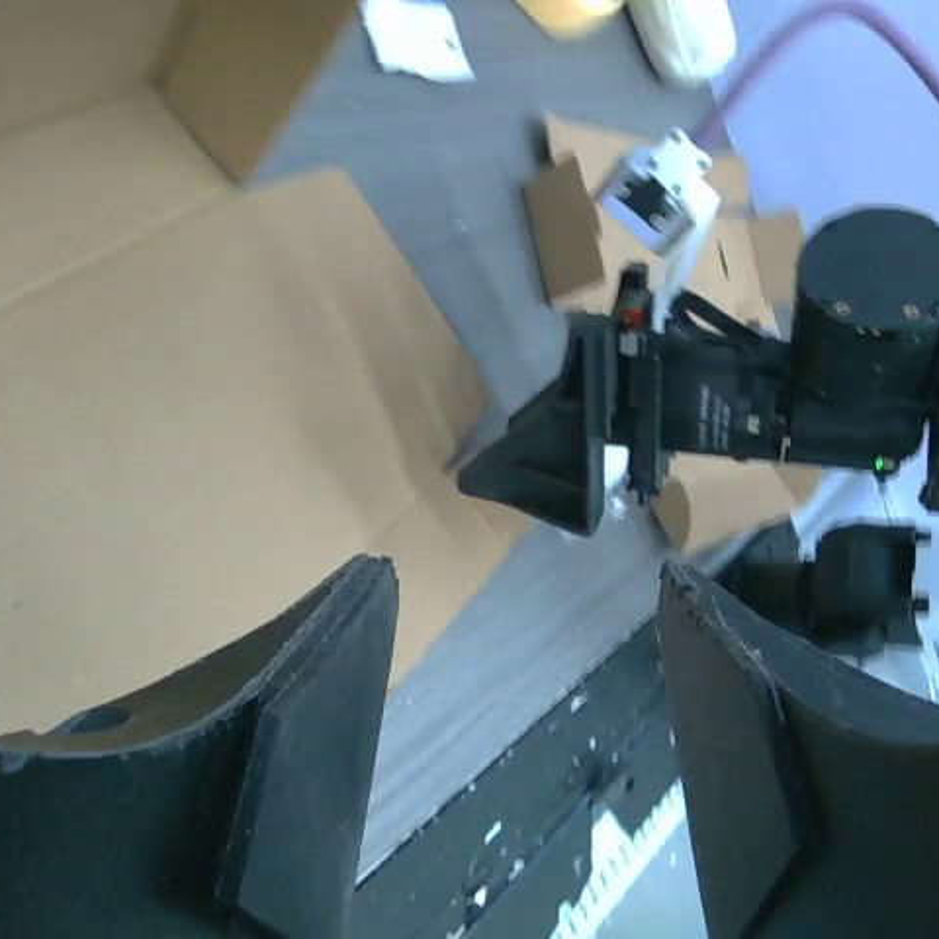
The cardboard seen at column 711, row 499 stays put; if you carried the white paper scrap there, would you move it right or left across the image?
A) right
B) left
A
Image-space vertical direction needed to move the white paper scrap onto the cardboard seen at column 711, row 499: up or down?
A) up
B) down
B
